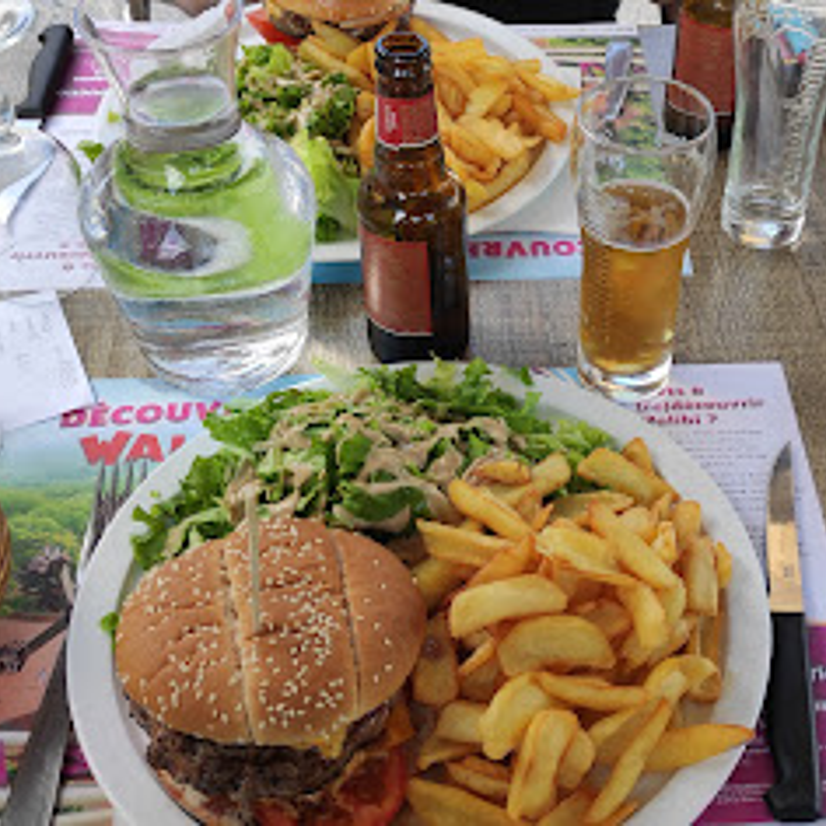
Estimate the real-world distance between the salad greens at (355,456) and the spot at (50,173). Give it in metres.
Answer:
0.332
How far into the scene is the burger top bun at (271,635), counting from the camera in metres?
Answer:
0.646
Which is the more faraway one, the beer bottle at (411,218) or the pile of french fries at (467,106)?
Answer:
pile of french fries
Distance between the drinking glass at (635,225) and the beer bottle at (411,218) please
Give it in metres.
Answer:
0.102
